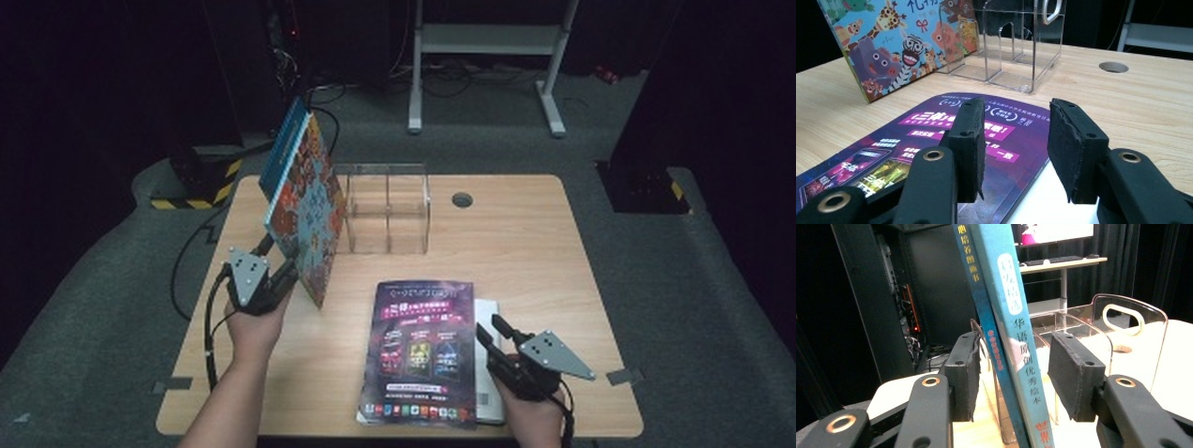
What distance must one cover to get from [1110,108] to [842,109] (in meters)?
0.38

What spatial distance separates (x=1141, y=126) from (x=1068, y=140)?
0.25 m

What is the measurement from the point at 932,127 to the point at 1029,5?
298mm

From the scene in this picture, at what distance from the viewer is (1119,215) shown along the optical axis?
0.222ft

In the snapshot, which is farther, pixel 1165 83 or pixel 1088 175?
pixel 1165 83

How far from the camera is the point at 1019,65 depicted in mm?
452

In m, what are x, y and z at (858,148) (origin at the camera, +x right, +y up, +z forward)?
(-0.133, -0.036, 0.236)

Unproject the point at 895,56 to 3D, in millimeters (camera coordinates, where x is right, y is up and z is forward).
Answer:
(-156, 88, 381)

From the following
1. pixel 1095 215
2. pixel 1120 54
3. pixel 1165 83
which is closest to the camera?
pixel 1095 215

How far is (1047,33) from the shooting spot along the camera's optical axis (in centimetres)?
35.2

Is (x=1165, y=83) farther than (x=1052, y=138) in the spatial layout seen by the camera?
Yes

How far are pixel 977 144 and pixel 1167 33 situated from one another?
6.241 ft

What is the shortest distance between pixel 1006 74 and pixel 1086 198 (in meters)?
0.35

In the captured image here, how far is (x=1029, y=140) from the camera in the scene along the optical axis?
0.20 m

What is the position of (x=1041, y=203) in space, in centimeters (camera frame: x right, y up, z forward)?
(3.1, -6.2, 16.1)

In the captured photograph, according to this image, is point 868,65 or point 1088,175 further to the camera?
point 868,65

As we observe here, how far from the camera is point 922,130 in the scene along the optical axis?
0.23 m

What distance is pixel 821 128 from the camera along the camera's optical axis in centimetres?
31.8

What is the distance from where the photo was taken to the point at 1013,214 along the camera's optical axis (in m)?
0.15

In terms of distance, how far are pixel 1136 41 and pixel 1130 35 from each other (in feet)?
0.18

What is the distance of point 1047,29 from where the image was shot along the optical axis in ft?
1.14

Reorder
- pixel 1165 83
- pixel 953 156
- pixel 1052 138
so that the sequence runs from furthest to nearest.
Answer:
1. pixel 1165 83
2. pixel 1052 138
3. pixel 953 156

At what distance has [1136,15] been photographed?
1627mm
